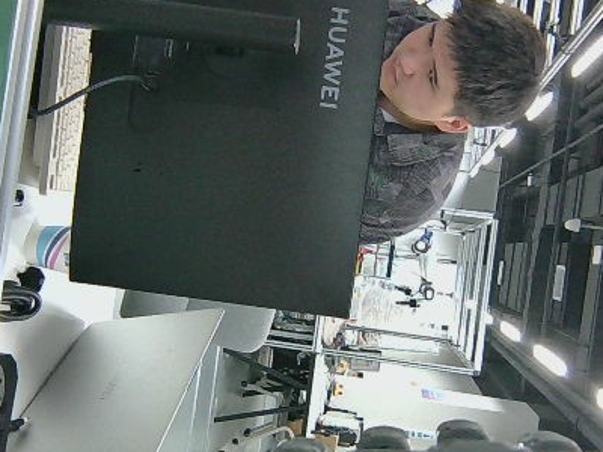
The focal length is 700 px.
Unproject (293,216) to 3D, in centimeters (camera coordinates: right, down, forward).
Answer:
(-0.9, -1.1, 77.5)

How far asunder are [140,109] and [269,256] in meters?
0.220

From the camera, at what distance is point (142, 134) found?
2.622 ft

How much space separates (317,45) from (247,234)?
0.720 ft

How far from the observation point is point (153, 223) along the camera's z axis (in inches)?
31.50

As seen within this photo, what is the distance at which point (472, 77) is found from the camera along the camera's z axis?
0.942 meters

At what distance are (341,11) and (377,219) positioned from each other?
464mm

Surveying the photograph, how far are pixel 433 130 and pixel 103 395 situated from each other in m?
0.624

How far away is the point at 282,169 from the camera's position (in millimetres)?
776

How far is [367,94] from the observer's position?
2.511 ft

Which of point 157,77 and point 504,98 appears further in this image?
point 504,98

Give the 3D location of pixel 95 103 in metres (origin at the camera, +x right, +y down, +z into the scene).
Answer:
(-0.233, -0.139, 0.809)

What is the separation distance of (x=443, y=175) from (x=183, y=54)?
0.519 meters

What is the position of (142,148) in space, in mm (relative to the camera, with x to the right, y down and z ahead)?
(-179, -87, 799)

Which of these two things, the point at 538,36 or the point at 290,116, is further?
the point at 538,36

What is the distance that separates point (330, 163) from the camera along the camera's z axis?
769 millimetres

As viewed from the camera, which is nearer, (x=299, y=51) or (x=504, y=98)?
(x=299, y=51)

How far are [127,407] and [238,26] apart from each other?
450 mm

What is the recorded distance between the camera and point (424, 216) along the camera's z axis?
3.895 feet

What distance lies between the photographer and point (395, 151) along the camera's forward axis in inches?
43.94

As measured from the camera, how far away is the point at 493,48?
3.057 ft
